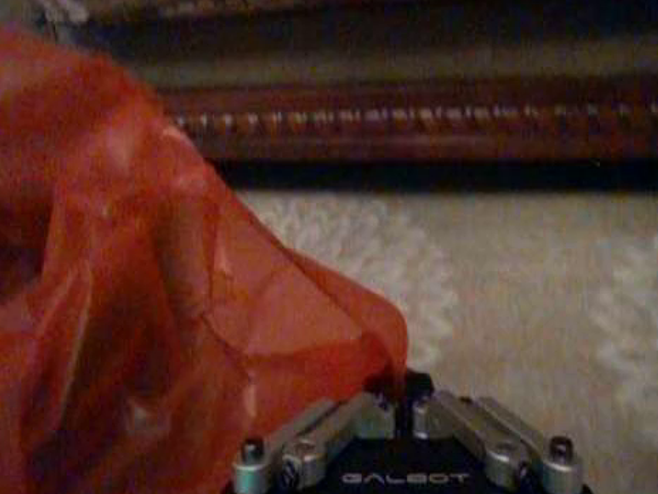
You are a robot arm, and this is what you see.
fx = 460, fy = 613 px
The surface at column 319, row 124 appears at a camera distance of 69.4 cm.
Of the surface at column 543, row 338 and the surface at column 363, row 233, the shallower in depth is the surface at column 543, row 338.
The range from the camera to the surface at column 594, row 24 is 56.7 cm.
The surface at column 548, row 261 sits 59.8 cm from the camera.
The camera sees the surface at column 610, row 290 at a depth of 53.9 cm.
The actual distance between the surface at column 594, row 24 and the surface at column 644, row 122 is close to 12.2 cm.
